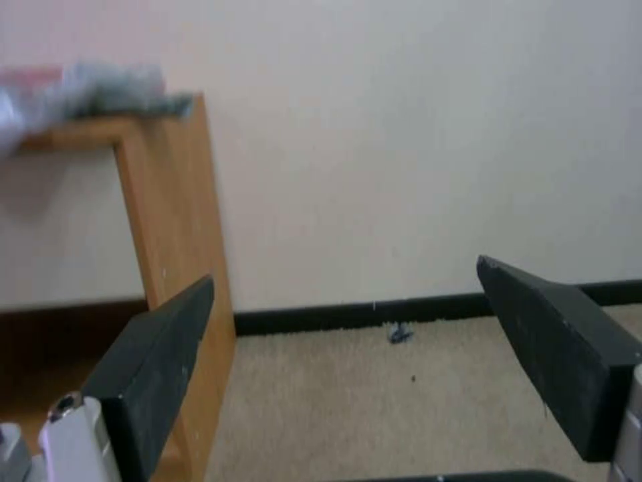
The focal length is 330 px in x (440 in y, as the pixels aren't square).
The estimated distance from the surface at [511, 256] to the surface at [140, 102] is 856 mm.
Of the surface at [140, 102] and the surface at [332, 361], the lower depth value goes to the surface at [140, 102].
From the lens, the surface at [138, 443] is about 76 mm away.
